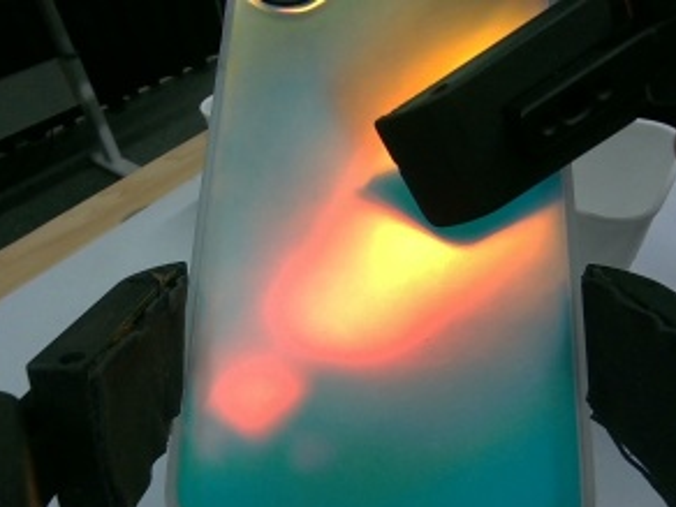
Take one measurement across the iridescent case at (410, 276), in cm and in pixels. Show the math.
Physical size ≈ 6.7 cm
Edge pixels: (193, 276), (570, 276)
Apparent size = 570 - 193 = 377 px
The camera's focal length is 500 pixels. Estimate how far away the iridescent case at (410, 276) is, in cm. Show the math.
Distance = focal length · physical size / apparent size = 500 · 6.7 / 377 = 8.9 cm
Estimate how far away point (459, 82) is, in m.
0.079
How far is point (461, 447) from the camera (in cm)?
8.4
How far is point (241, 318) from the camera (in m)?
0.087
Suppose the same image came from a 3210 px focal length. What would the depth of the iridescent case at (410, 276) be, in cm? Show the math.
Distance = focal length · physical size / apparent size = 3210 · 6.7 / 377 = 57.0 cm
